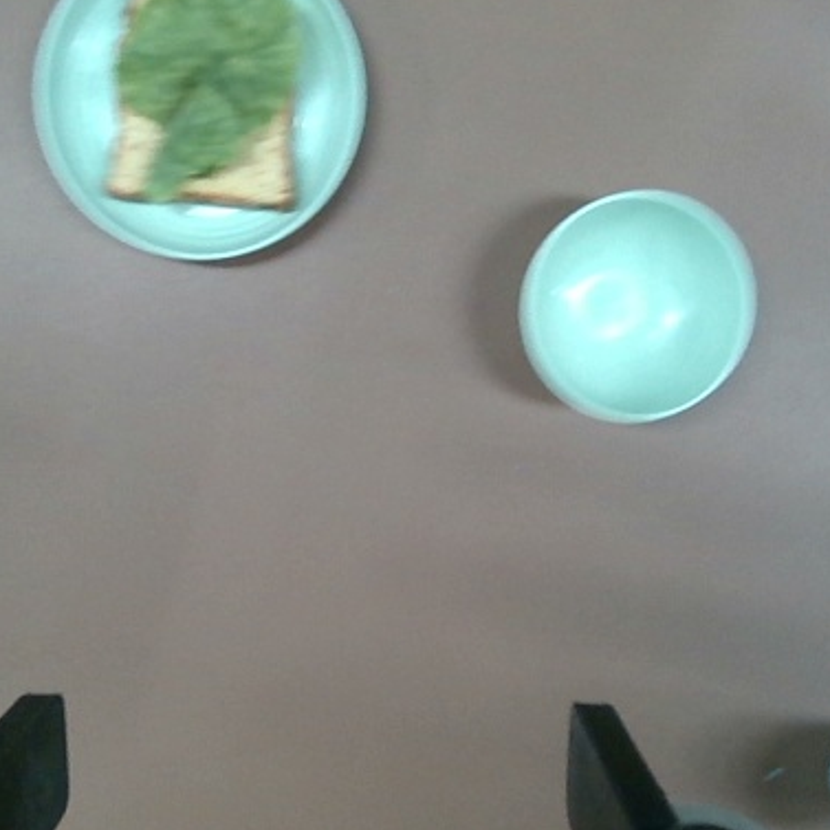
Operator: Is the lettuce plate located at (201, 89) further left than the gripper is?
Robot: Yep
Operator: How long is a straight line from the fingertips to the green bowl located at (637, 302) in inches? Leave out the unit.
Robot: 17.5
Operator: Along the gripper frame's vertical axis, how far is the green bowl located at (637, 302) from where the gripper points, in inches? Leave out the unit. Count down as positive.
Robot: -4.2
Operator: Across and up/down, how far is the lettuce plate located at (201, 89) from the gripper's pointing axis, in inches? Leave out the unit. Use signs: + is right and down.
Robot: [-3.6, -9.1]
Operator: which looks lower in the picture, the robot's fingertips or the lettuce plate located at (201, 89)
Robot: The robot's fingertips
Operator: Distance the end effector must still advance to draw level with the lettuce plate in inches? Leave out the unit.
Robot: 14.2
